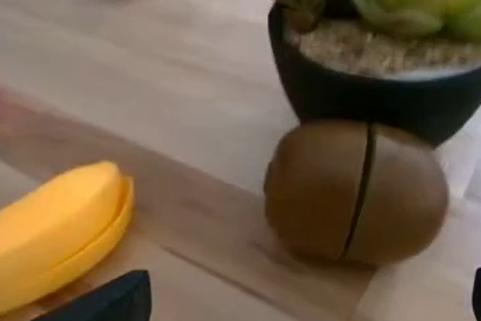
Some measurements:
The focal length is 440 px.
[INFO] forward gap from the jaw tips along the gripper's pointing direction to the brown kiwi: 0.041 metres
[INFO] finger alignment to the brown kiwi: right by 0.015 metres and up by 0.012 metres
